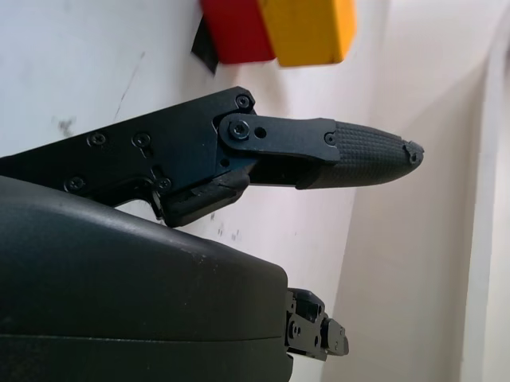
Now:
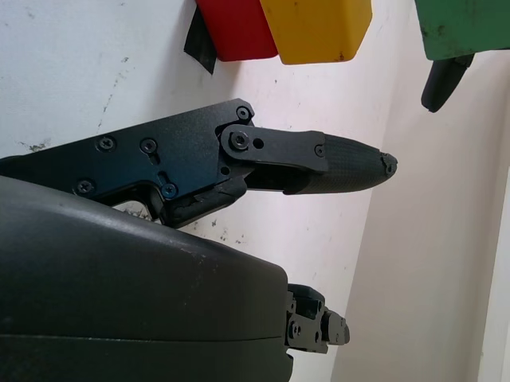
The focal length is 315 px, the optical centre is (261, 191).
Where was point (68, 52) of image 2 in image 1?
[92, 45]
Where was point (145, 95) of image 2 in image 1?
[156, 91]
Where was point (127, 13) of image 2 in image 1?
[144, 14]
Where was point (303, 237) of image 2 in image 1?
[292, 241]
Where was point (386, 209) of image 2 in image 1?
[368, 218]
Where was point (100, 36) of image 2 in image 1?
[120, 33]
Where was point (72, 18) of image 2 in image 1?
[97, 15]
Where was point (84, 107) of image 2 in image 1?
[104, 97]
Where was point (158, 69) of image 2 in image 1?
[169, 68]
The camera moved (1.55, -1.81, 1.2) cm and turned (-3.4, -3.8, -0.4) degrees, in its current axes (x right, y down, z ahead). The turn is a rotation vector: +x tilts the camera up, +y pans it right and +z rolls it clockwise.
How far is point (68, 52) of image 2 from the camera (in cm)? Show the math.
Same point in image 1: (92, 45)
Lens distortion: small
Without the rotation = (92, 45) rotated by (3.4, 3.8, 0.4) degrees = (115, 26)
Parallax in x = 115 − 68 = 47 px
Pixels from centre = 115 − 261 = -146 px
Depth = (focal length × move right − pixels from centre × move ahead) ÷ parallax = (315 × 1.55 − (-146) × 1.2) ÷ 47 = (488.25 − (-175.2)) ÷ 47 = 663.45 ÷ 47 = 14.1 cm
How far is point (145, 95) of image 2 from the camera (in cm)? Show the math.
Same point in image 1: (156, 91)
Lens distortion: small
Without the rotation = (156, 91) rotated by (3.4, 3.8, 0.4) degrees = (178, 72)
Parallax in x = 178 − 145 = 33 px
Pixels from centre = 178 − 261 = -83 px
Depth = (focal length × move right − pixels from centre × move ahead) ÷ parallax = (315 × 1.55 − (-83) × 1.2) ÷ 33 = (488.25 − (-99.6)) ÷ 33 = 587.85 ÷ 33 = 17.8 cm
